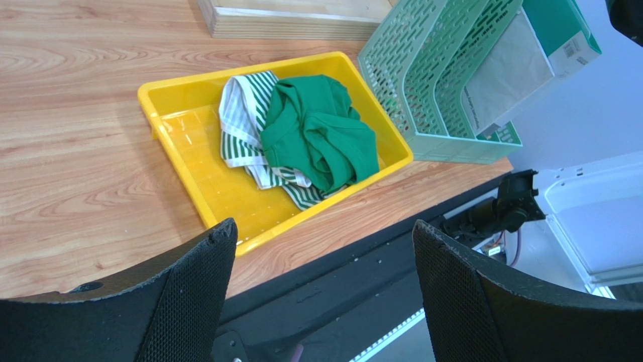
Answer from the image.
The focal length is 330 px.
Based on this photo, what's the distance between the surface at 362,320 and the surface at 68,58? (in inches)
21.5 in

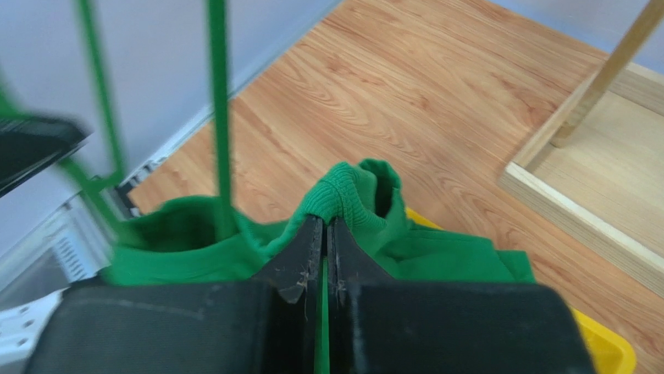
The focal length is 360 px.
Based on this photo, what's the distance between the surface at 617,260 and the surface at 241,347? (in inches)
21.0 in

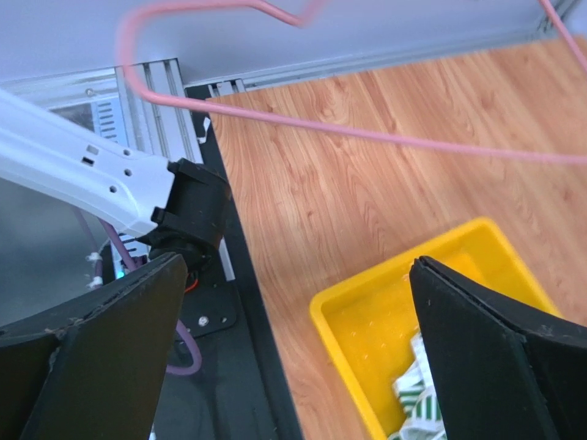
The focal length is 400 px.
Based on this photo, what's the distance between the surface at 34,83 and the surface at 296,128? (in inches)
14.8 in

